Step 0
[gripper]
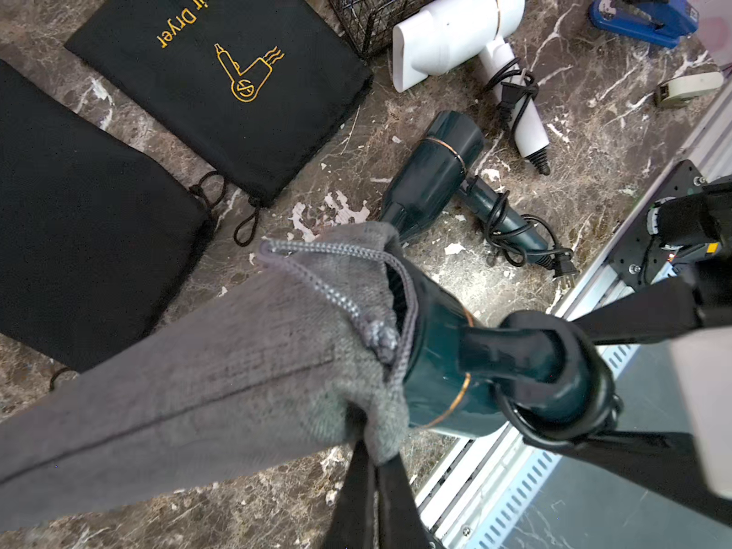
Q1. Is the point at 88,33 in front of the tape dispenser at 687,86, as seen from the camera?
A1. yes

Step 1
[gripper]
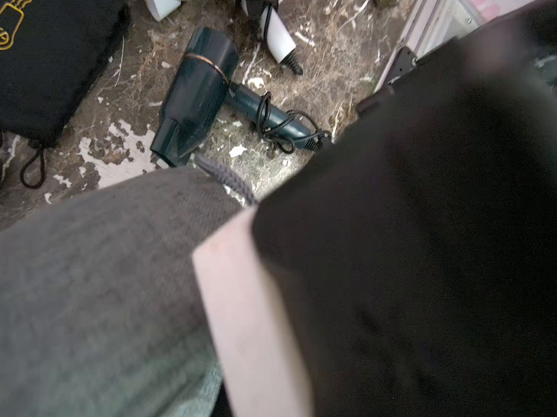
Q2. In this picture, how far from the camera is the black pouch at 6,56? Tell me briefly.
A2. 9.3 in or so.

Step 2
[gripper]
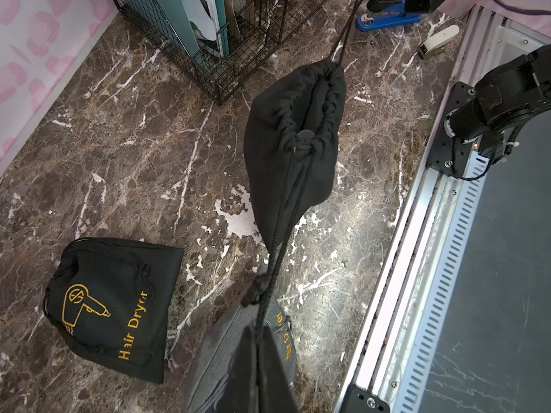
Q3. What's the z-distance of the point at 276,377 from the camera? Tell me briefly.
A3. The depth is 2.6 in.

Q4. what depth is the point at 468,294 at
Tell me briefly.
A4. Somewhere near 18.1 in.

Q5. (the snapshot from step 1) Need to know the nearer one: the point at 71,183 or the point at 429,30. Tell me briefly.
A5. The point at 71,183 is closer to the camera.

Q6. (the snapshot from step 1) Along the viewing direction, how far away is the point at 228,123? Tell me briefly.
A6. Looks like 13.8 in.

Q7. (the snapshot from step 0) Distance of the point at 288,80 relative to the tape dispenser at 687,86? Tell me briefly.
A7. Best guess: 21.4 in.

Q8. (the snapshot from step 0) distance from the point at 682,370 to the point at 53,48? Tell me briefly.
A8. Close to 20.6 in.

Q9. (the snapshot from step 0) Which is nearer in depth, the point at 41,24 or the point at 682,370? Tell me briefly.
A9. The point at 682,370 is nearer.

